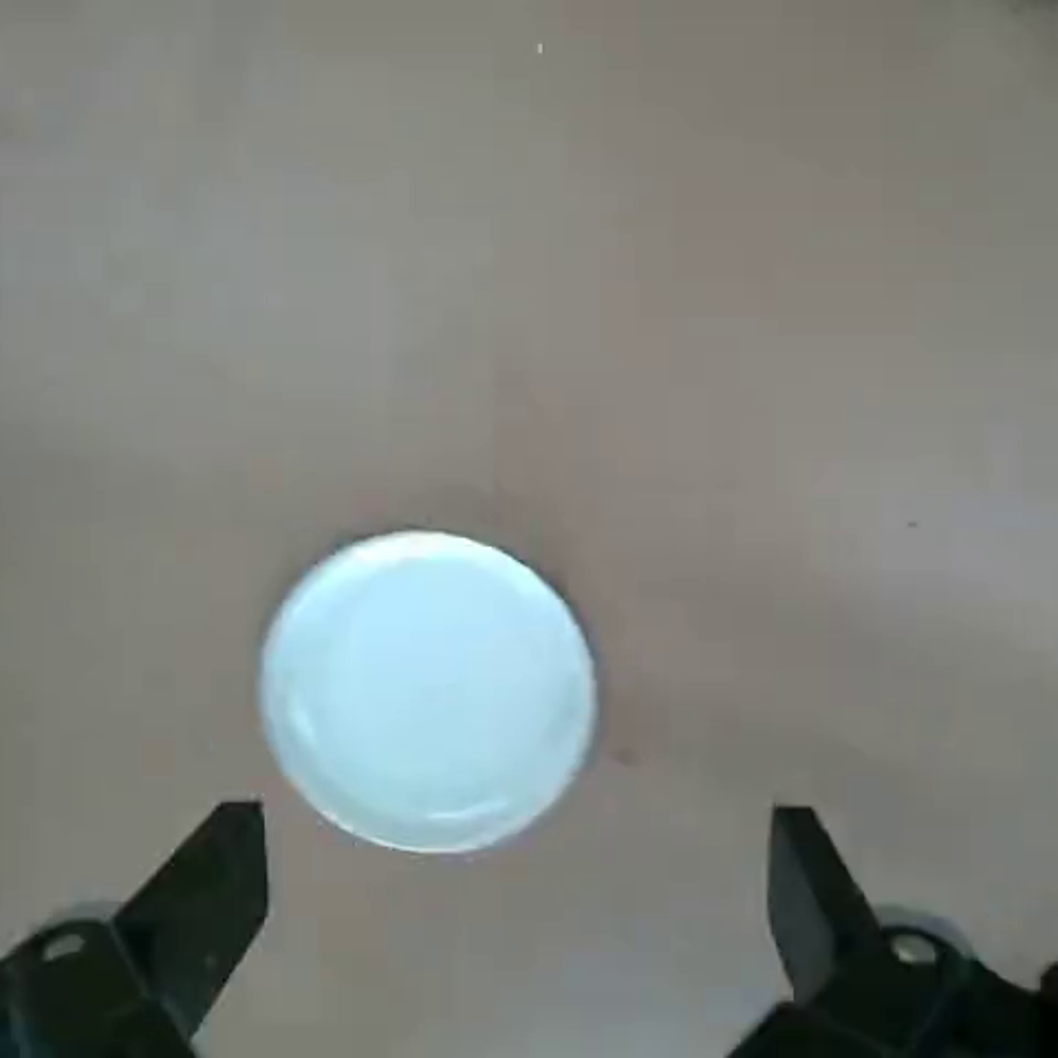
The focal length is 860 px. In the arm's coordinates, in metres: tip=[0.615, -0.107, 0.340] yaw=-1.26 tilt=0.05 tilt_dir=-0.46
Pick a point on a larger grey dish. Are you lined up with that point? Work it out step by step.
Larger grey dish: at (428, 691)
Where the gripper would land: (541, 581)
Offset right in the image ~ -0.065 m
Offset up in the image ~ -0.065 m
Image right, in the arm's axes = (cos(yaw), sin(yaw)) = (cos(-1.26), sin(-1.26)) = (0.306, -0.952)
Image up, in the arm's axes = (-sin(yaw), cos(yaw)) = (0.952, 0.306)
Move = offset right * image right + offset up * image up = -0.065 * (0.306, -0.952) + (-0.065) * (0.952, 0.306) = (-0.082, 0.042) m
Goal = tip + move = (0.615, -0.107) + (-0.082, 0.042) = (0.533, -0.065) m
Distance to move = sqrt((-0.082)**2 + 0.042**2) = 0.092 m
Lined up (within 0.02 m)? 0.092 >= 0.02, so no
